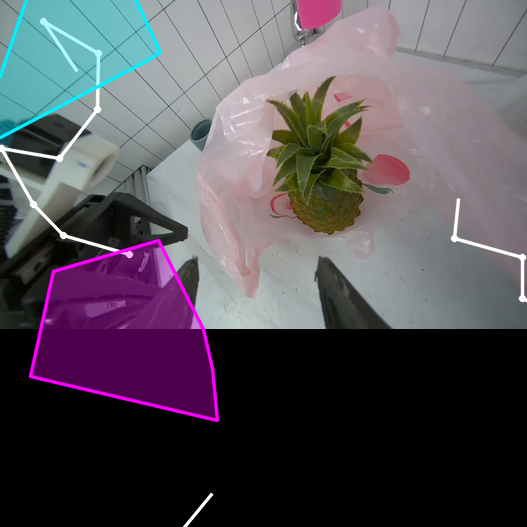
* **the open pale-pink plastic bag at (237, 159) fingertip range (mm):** 125
